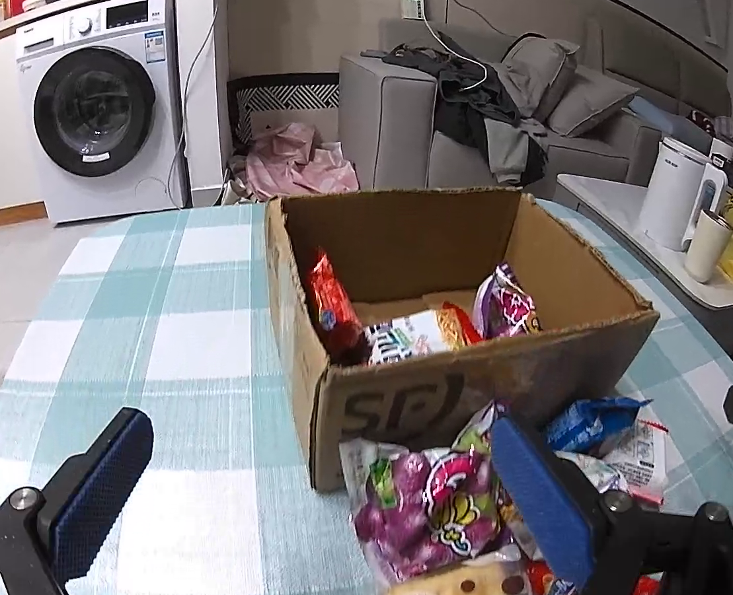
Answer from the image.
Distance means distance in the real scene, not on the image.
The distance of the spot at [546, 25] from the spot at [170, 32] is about 2.06 metres.
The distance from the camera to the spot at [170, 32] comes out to 1.25 metres.
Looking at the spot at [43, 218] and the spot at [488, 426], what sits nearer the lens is the spot at [488, 426].
